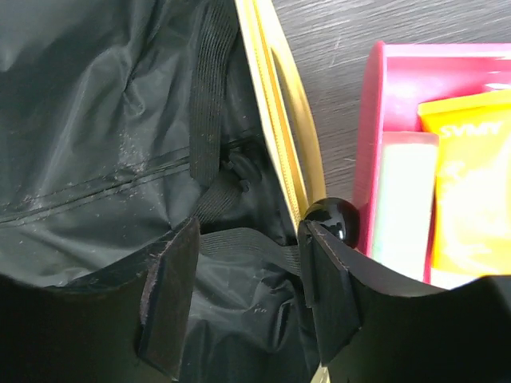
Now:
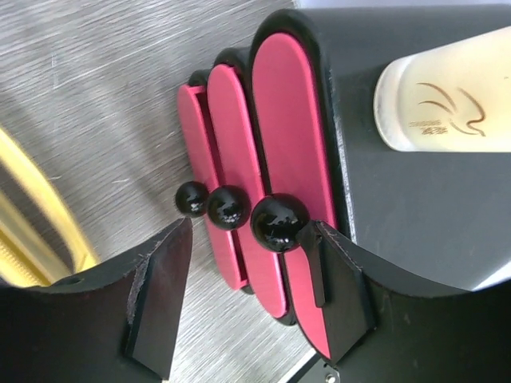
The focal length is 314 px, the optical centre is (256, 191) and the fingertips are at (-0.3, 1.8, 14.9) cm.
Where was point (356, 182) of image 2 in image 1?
out of view
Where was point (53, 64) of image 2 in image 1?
[335, 46]
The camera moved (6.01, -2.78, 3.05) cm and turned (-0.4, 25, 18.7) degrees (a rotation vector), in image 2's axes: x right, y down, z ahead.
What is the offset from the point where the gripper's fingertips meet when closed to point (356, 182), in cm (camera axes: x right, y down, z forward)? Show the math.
Same point in image 1: out of view, so can't triangulate
Depth by eye: about 13.9 cm
Right of the camera = (x - centre x) * depth / focal length = (356 - 256) * 13.9 / 314 = 4.4 cm
Down from the camera = (y - centre y) * depth / focal length = (182 - 191) * 13.9 / 314 = -0.4 cm
Offset = (right, down, depth) - fingertips = (4.4, -0.4, 13.9) - (-0.3, 1.8, 14.9) = (4.7, -2.2, -1.0) cm
Would the fingertips close on that exact spot? no
